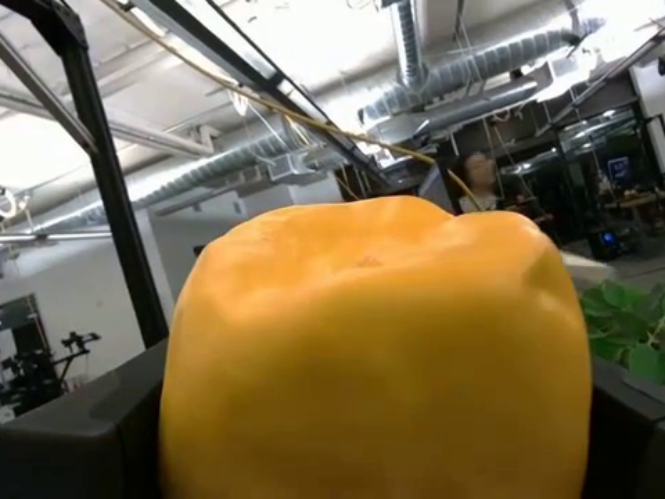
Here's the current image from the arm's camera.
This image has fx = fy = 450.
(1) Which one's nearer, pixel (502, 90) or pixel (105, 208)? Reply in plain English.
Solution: That's pixel (105, 208).
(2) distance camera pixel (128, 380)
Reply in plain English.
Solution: Roughly 6.8 centimeters.
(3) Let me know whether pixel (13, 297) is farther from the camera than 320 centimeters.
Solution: Yep.
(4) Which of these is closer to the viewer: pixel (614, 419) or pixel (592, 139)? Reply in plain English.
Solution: Closer: pixel (614, 419)
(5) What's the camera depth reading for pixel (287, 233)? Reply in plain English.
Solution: Its depth is about 8.2 centimeters.
